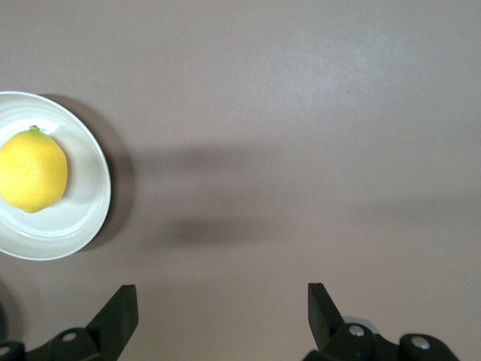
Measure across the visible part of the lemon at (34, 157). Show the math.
Real span ≈ 9.6 cm
Edges: (34, 125), (34, 212)
Span in pixels = 212 - 125 = 87 px
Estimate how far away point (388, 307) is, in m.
0.370
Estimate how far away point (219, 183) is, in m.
0.346
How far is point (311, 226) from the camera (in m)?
0.351
